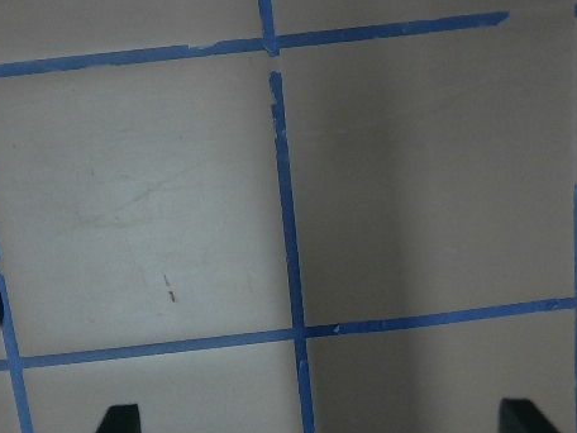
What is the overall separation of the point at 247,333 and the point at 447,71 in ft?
0.877

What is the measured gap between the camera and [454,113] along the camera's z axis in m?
0.468

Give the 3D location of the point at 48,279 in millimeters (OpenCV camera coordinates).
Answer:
(-196, 51, 476)

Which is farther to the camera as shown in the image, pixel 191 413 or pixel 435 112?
pixel 191 413

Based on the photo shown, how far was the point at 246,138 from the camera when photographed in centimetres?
46.2

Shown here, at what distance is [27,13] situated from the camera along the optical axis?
43.2 cm

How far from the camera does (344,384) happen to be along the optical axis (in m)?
0.511

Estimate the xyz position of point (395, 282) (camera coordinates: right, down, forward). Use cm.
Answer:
(8.9, 5.5, 49.5)

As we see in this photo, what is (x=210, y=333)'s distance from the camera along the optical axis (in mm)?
494

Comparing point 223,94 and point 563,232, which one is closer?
point 223,94

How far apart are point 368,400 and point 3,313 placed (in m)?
0.318

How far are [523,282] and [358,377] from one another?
16.0 centimetres

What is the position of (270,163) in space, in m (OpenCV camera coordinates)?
(-0.015, -0.042, 0.467)

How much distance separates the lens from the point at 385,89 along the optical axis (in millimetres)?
460

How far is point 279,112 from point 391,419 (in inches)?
11.19

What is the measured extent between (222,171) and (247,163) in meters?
0.021

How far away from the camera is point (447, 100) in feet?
1.526

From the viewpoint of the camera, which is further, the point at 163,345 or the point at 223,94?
the point at 163,345

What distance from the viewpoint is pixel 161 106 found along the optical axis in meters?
0.453

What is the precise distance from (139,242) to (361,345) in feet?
0.673

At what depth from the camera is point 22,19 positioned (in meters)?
0.433
